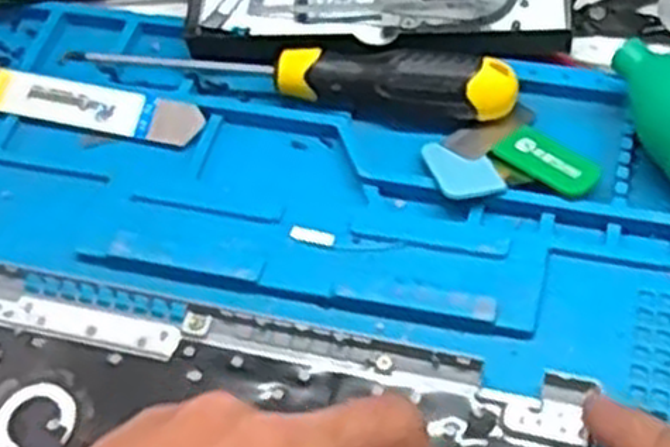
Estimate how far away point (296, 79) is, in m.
0.451
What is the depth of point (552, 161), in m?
0.431
